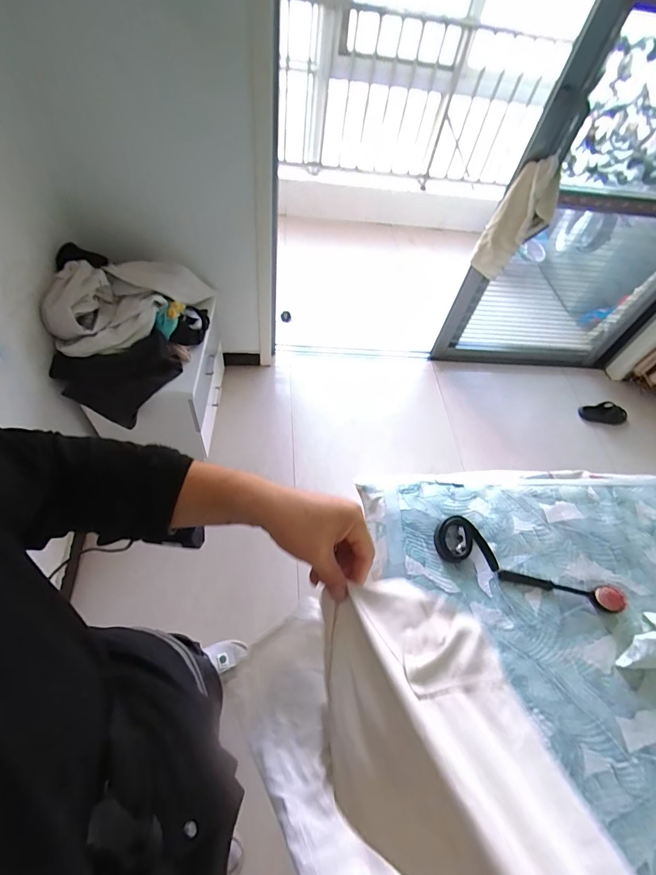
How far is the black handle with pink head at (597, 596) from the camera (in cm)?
112.5
